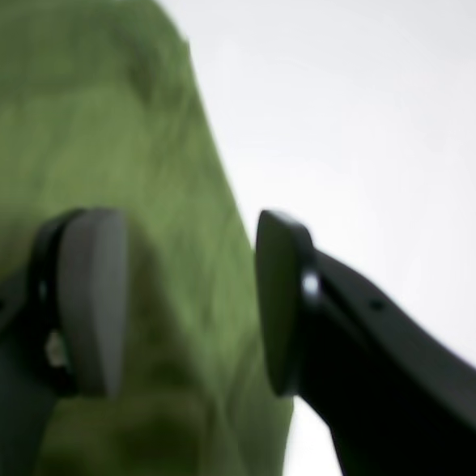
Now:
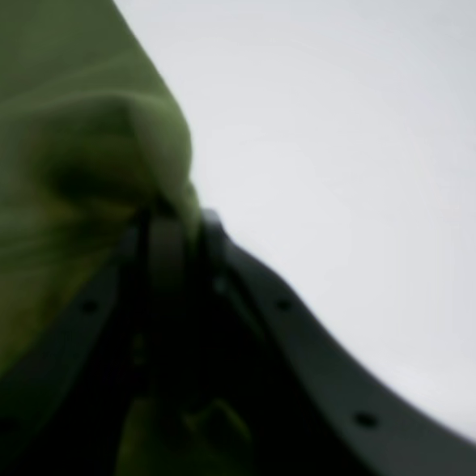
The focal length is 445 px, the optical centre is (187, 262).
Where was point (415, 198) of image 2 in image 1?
[244, 74]
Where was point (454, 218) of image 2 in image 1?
[262, 84]
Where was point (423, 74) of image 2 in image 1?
[248, 17]
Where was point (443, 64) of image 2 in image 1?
[258, 14]
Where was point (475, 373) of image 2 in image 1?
[270, 150]
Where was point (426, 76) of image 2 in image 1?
[250, 19]
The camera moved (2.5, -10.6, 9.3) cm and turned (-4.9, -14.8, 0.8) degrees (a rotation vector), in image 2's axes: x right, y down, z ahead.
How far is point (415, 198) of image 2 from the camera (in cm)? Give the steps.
In image 1: (244, 74)
Lens distortion: small
Without the rotation = (244, 74) rotated by (4.9, 14.8, -0.8) degrees = (370, 10)
Disparity in y = 10 - 198 = -188 px
Pixels from centre = 10 - 262 = -252 px
Depth = (focal length * move down - pixels from centre * move ahead) / disparity = (445 * (-10.6) - (-252) * 9.3) / (-188) = (-4717 - (-2343.6)) / (-188) = -2373.4 / (-188) = 12.6 cm
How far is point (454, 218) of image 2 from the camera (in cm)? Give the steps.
In image 1: (262, 84)
Lens distortion: small
Without the rotation = (262, 84) rotated by (4.9, 14.8, -0.8) degrees = (391, 19)
Disparity in y = 19 - 218 = -199 px
Pixels from centre = 19 - 262 = -243 px
Depth = (focal length * move down - pixels from centre * move ahead) / disparity = (445 * (-10.6) - (-243) * 9.3) / (-199) = (-4717 - (-2259.9)) / (-199) = -2457.1 / (-199) = 12.3 cm
